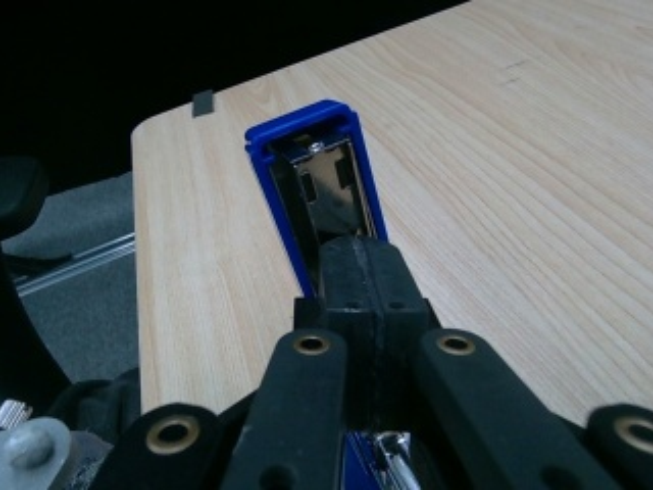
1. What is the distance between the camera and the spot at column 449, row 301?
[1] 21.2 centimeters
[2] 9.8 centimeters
1
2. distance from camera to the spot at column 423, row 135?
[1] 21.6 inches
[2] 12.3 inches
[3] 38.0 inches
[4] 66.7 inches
2
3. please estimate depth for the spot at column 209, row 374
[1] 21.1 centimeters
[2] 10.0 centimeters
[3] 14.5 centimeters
1
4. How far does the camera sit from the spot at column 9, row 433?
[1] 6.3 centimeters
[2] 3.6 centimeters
1
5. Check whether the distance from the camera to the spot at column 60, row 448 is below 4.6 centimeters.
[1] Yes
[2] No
2
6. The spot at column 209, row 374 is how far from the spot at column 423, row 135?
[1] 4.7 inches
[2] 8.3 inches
2
